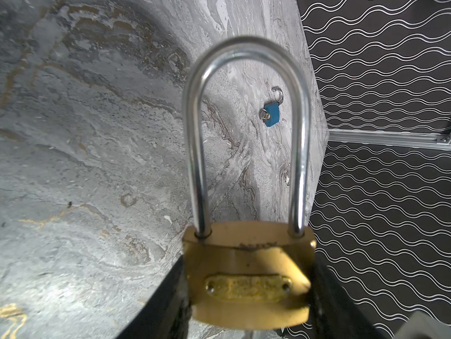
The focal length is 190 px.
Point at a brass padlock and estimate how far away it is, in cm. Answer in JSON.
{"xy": [248, 262], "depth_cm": 7.3}
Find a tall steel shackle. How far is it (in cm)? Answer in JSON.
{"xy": [240, 47], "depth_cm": 6.3}
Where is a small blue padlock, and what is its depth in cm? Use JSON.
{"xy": [270, 111], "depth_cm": 35.1}
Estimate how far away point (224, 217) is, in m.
0.295
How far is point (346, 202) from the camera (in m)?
0.718
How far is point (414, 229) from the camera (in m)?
0.592
